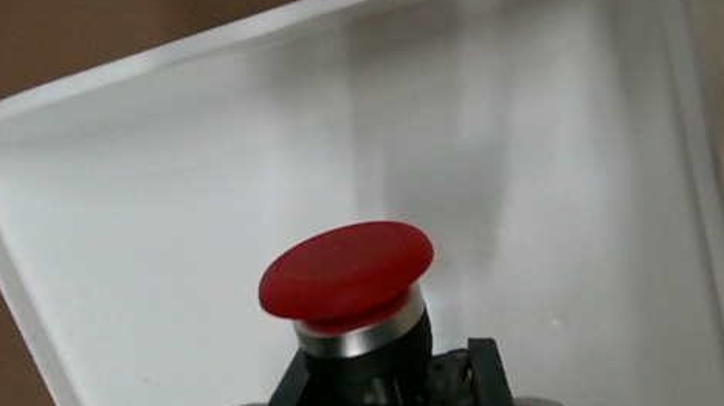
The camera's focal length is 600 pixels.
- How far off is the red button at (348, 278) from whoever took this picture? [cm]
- About 12.9 centimetres.
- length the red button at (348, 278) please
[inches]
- About 1.6 inches.
